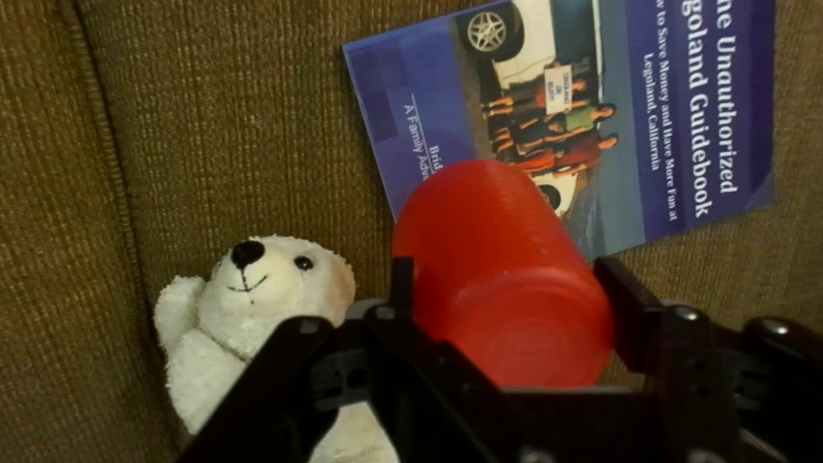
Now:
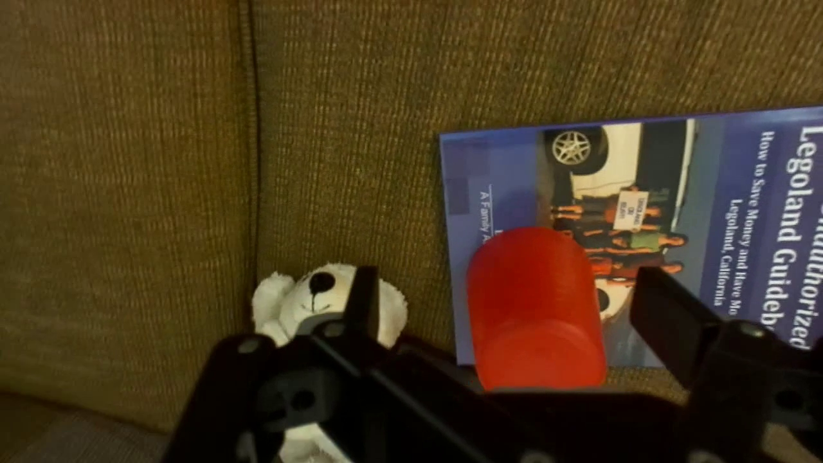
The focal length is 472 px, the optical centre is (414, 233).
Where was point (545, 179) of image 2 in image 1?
[468, 74]
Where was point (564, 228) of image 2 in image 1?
[499, 126]
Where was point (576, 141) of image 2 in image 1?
[490, 23]
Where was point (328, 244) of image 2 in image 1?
[237, 223]
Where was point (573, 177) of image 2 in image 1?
[496, 65]
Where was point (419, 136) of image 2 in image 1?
[318, 56]
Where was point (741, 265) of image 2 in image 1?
[665, 122]
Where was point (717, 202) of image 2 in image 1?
[632, 63]
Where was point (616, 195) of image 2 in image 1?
[541, 76]
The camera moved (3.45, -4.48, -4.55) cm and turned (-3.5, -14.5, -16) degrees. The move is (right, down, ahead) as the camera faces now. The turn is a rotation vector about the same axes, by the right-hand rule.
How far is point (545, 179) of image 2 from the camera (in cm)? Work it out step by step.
Same point in image 1: (468, 74)
Lens distortion: small
Corrected for the turn = (468, 74) rotated by (3.5, 14.5, 16) degrees = (649, 69)
Shift in y = 69 - 179 = -110 px
Pixels from centre = 69 - 233 = -164 px
Depth = (focal length * move down - pixels from centre * move ahead) / shift = (472 * (-4.48) - (-164) * (-4.55)) / (-110) = (-2114.56 - 746.2) / (-110) = -2860.76 / (-110) = 26.0 cm
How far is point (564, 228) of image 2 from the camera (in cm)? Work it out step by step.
Same point in image 1: (499, 126)
Lens distortion: small
Corrected for the turn = (499, 126) rotated by (3.5, 14.5, 16) degrees = (667, 133)
Shift in x = 667 - 564 = 103 px
Pixels from centre = 667 - 414 = 253 px
Depth = (focal length * move right - pixels from centre * move ahead) / shift = (472 * 3.45 - 253 * (-4.55)) / 103 = (1628.4 - (-1151.15)) / 103 = 2779.55 / 103 = 27.0 cm
